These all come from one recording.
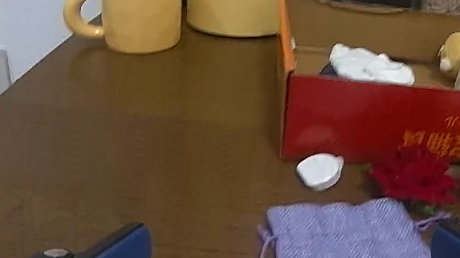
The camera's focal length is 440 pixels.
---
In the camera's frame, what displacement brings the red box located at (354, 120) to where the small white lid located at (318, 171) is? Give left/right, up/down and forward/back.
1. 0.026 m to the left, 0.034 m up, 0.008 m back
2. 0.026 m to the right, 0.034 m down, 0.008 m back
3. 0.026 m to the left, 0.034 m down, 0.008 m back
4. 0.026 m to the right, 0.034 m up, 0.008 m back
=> 3
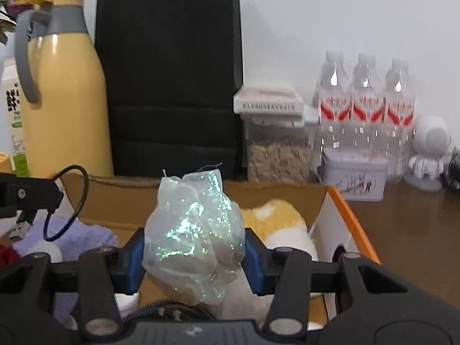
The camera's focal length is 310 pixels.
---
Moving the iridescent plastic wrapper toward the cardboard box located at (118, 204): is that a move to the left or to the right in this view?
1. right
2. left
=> 2
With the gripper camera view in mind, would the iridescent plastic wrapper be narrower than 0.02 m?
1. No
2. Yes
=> 1
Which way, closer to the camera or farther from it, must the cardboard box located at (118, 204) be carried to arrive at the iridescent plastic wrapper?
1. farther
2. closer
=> 2
